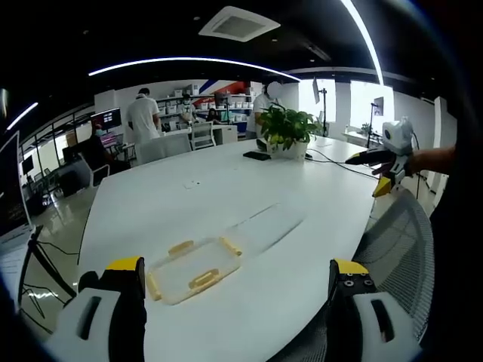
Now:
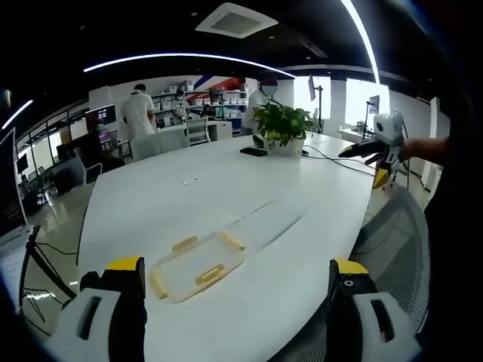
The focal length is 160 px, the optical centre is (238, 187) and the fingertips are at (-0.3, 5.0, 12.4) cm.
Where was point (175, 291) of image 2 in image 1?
[168, 294]
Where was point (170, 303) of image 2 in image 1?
[165, 305]
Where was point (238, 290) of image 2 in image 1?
[232, 295]
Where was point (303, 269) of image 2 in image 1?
[301, 275]
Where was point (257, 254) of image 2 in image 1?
[255, 259]
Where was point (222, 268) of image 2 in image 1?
[216, 272]
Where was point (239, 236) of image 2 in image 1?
[236, 241]
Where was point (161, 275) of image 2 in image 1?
[157, 277]
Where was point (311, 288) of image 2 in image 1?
[310, 294]
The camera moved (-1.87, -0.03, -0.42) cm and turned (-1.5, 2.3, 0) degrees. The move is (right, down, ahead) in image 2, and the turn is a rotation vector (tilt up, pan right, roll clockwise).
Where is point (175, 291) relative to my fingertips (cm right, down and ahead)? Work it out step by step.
Match in image 1: (168, 294)
Lens distortion: too large to triangulate
Depth ≈ 22.8 cm
Right of the camera ≈ -11.5 cm
Down from the camera ≈ 19.0 cm
From the fingertips = (right, down, depth) − fingertips = (-11.5, 19.0, 22.8) − (-0.3, 5.0, 12.4) = (-11.2, 14.0, 10.4) cm
Would the fingertips close on that exact spot? no
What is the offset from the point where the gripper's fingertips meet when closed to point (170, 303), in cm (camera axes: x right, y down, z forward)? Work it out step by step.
Match in image 1: (165, 305)
Lens distortion: too large to triangulate
Depth ≈ 20.5 cm
Right of the camera ≈ -12.0 cm
Down from the camera ≈ 20.4 cm
From the fingertips = (right, down, depth) − fingertips = (-12.0, 20.4, 20.5) − (-0.3, 5.0, 12.4) = (-11.7, 15.4, 8.1) cm
Would the fingertips close on that exact spot? no
